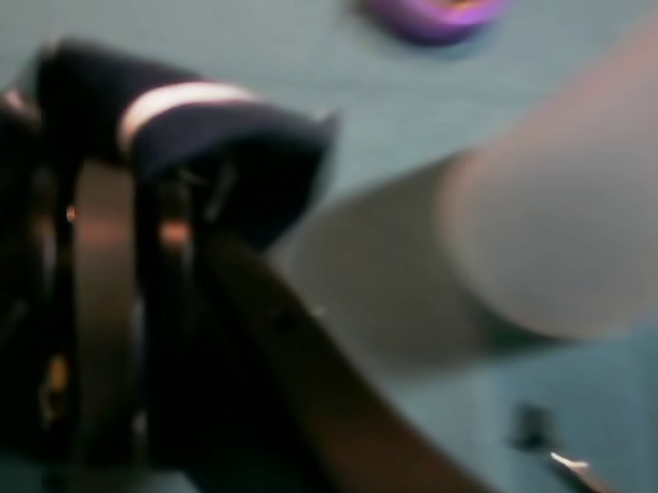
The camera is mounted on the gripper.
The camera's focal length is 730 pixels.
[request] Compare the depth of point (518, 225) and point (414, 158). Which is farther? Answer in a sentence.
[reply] Of point (518, 225) and point (414, 158), the one sitting further away is point (414, 158).
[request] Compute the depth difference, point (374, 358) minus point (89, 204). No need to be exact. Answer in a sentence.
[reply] Point (374, 358) is more remote from the camera than point (89, 204) by 175 mm.
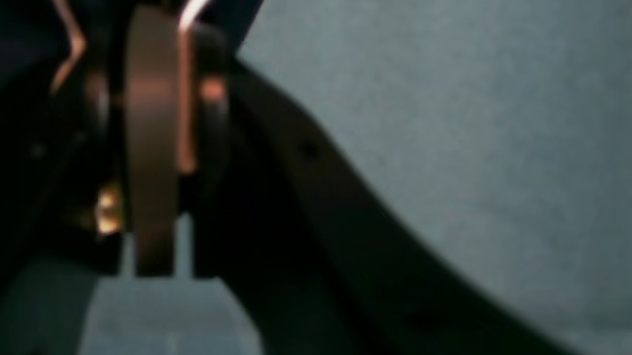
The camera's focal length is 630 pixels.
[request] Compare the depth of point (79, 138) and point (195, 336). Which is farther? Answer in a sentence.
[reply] Of point (79, 138) and point (195, 336), the one sitting further away is point (195, 336).
